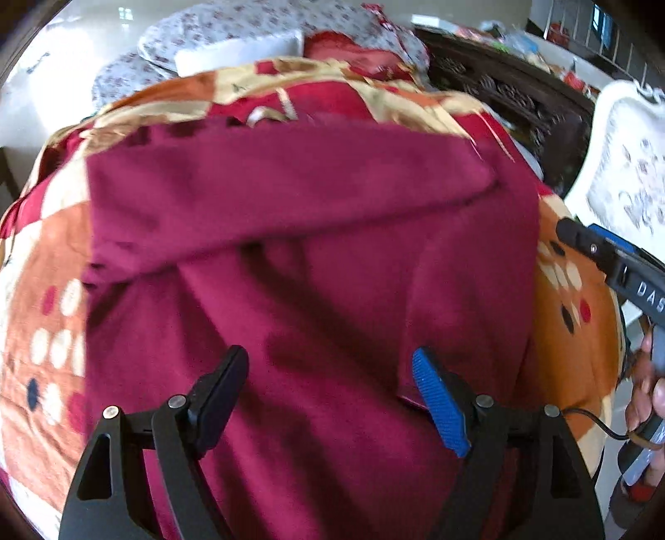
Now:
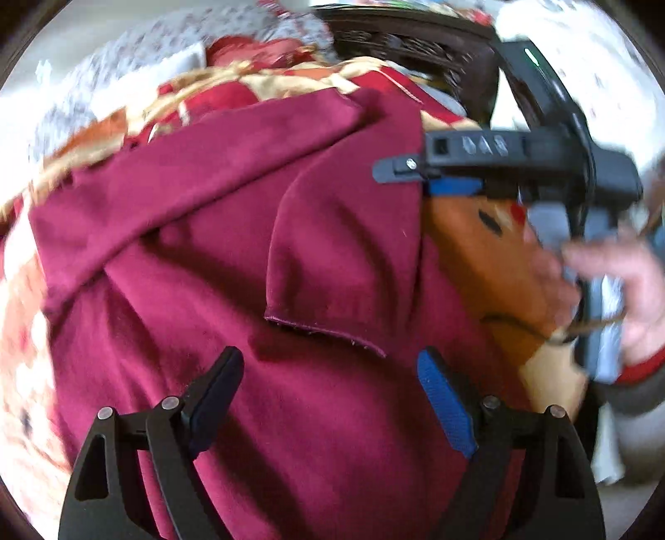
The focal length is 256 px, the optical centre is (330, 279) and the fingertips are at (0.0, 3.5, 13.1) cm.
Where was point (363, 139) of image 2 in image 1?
[494, 210]
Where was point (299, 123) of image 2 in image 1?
[433, 168]
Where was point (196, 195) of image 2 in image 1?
[316, 217]
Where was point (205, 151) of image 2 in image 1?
[331, 164]
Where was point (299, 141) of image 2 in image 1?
[436, 190]
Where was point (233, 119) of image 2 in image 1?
[361, 135]
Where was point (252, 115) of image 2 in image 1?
[382, 139]
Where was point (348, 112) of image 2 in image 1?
[483, 174]
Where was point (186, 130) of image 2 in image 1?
[304, 129]
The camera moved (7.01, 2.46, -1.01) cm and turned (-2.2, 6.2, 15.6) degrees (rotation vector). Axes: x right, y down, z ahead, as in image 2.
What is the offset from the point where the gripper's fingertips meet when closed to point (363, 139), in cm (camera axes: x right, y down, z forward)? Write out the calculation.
Same point in image 1: (494, 210)
Lens distortion: too large to triangulate
Depth ≈ 20.5 cm
Right of the camera ≈ 2.9 cm
Down from the camera ≈ -12.7 cm
Offset = (right, down, depth) − fingertips = (2.9, -12.7, 20.5) − (0.0, 3.5, 13.1) = (2.9, -16.2, 7.4) cm
Is that point where the fingertips would close? no
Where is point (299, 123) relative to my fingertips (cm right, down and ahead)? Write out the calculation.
Same point in image 1: (433, 168)
Lens distortion: too large to triangulate
Depth ≈ 21.7 cm
Right of the camera ≈ -3.1 cm
Down from the camera ≈ -15.4 cm
Offset = (right, down, depth) − fingertips = (-3.1, -15.4, 21.7) − (0.0, 3.5, 13.1) = (-3.1, -18.9, 8.6) cm
Is that point where the fingertips would close? no
